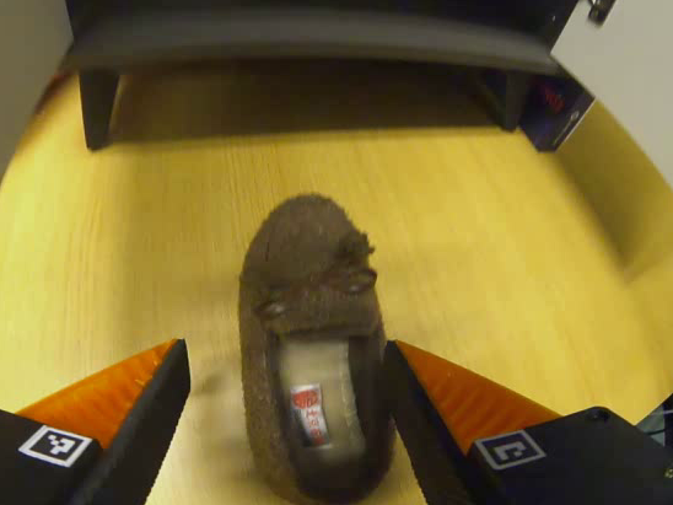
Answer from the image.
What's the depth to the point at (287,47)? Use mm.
Estimated at 227mm.
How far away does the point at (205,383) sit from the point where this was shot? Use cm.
Estimated at 22.9cm.
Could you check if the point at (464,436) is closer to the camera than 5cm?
No
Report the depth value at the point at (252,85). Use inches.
Somewhere near 14.5in.
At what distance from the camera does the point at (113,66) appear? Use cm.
Looks like 20.1cm.
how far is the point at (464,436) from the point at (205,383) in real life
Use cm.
Straight line: 18.2cm.
